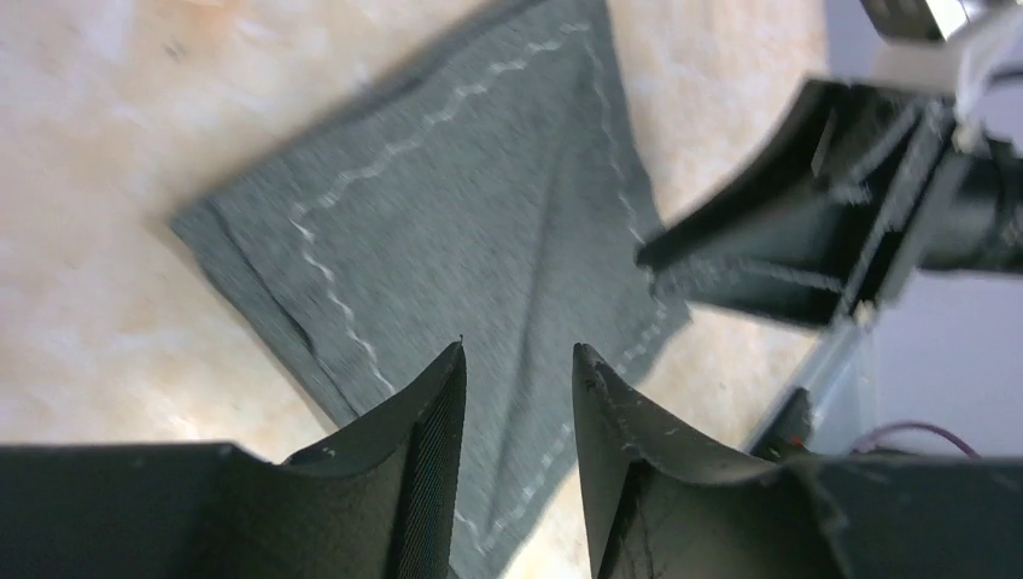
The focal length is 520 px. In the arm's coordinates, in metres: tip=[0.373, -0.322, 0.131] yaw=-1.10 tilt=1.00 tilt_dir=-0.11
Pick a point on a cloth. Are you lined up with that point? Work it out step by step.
Cloth: pixel (442, 222)
Where the gripper would land if it went straight down: (360, 317)
Offset right in the image ≈ 0.041 m
Offset up in the image ≈ 0.044 m
Image right, in the arm's axes = (cos(yaw), sin(yaw)) = (cos(-1.10), sin(-1.10)) = (0.454, -0.891)
Image up, in the arm's axes = (-sin(yaw), cos(yaw)) = (0.891, 0.454)
Move = offset right · image right + offset up · image up = 0.041 · (0.454, -0.891) + 0.044 · (0.891, 0.454) = (0.058, -0.017) m
Target = tip + move = (0.373, -0.322) + (0.058, -0.017) = (0.431, -0.339) m
Length of the move = √(0.058² + (-0.017)²) = 0.060 m
Lined up (within 0.02 m)? 0.060 ≥ 0.02, so no
